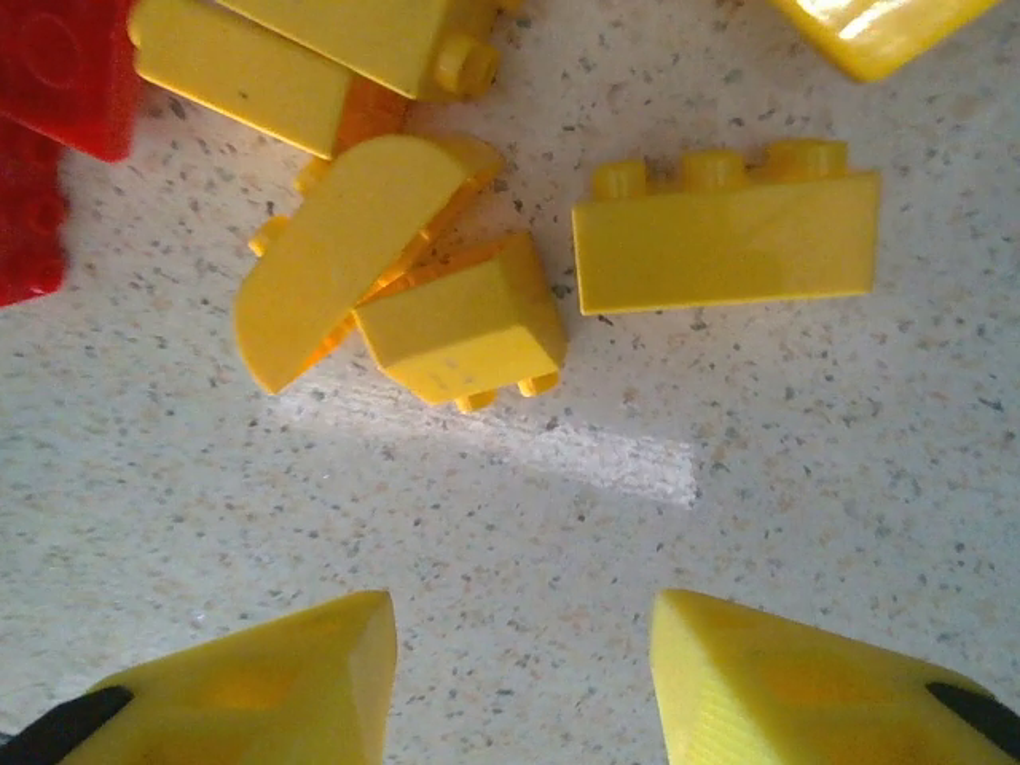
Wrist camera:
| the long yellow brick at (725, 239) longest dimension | 48 millimetres |
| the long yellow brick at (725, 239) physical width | 25 millimetres |
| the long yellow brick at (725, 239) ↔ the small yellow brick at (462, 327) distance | 48 millimetres |
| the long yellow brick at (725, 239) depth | 102 millimetres |
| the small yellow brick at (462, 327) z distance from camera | 117 millimetres |
